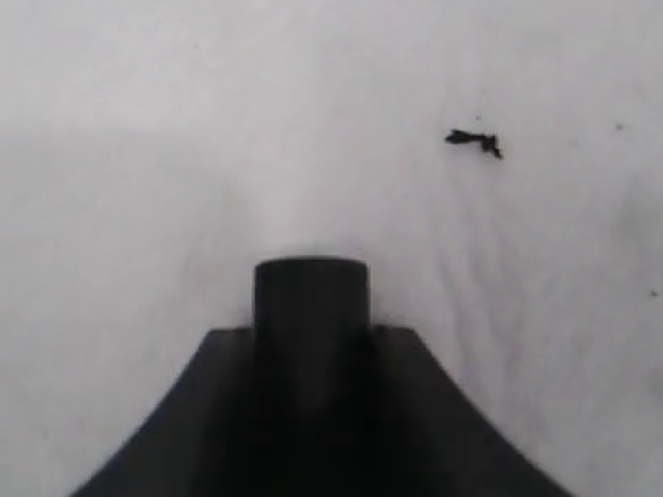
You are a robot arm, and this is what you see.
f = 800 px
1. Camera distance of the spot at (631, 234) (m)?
Approximately 0.12 meters
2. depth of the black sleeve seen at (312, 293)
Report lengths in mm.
Approximately 109 millimeters
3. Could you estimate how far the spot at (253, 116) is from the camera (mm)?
Approximately 125 millimeters
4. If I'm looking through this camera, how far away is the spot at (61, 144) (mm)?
Approximately 129 millimeters
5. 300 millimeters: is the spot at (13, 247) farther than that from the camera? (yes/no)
No
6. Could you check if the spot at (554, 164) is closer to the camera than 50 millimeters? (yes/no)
No
